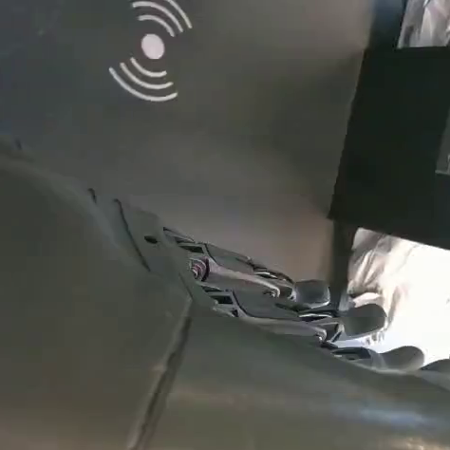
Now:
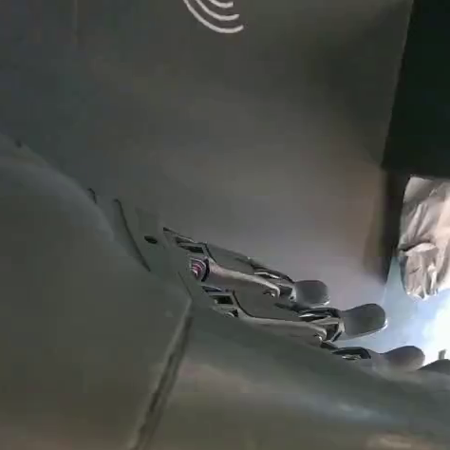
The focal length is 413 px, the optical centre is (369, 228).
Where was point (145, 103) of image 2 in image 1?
[65, 178]
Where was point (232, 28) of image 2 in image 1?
[163, 96]
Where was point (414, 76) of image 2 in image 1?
[362, 130]
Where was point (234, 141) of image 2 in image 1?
[166, 206]
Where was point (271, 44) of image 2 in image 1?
[209, 109]
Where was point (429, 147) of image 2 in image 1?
[374, 202]
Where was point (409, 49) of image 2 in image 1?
[359, 103]
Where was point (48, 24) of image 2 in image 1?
out of view
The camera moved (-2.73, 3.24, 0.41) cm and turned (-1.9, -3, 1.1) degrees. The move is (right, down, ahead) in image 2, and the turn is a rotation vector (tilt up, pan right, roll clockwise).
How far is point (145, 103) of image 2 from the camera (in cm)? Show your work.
Match in image 1: (65, 178)
Lens distortion: small
Without the rotation = (65, 178) rotated by (1.9, 3, -1.1) degrees = (95, 172)
Shift in y = 172 - 103 = 69 px
Pixels from centre = 172 - 228 = -56 px
Depth = (focal length · move down - pixels from centre · move ahead) / shift = (413 · 3.24 - (-56) · 0.41) / 69 = (1338.12 - (-22.96)) / 69 = 1361.08 / 69 = 19.7 cm
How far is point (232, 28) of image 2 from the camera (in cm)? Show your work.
Match in image 1: (163, 96)
Lens distortion: small
Without the rotation = (163, 96) rotated by (1.9, 3, -1.1) degrees = (185, 88)
Shift in y = 88 - 28 = 60 px
Pixels from centre = 88 - 228 = -140 px
Depth = (focal length · move down - pixels from centre · move ahead) / shift = (413 · 3.24 - (-140) · 0.41) / 60 = (1338.12 - (-57.4)) / 60 = 1395.52 / 60 = 23.3 cm
